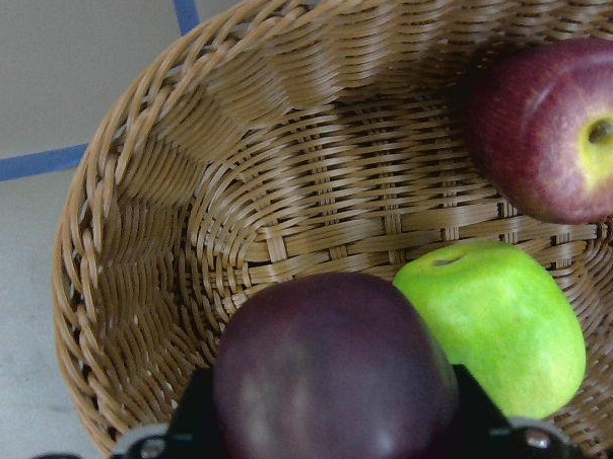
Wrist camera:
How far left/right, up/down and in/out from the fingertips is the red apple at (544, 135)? 9.0cm right, then 8.8cm up, then 3.8cm forward
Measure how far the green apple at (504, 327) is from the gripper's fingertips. approx. 7.9cm
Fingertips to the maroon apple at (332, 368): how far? approx. 4.0cm
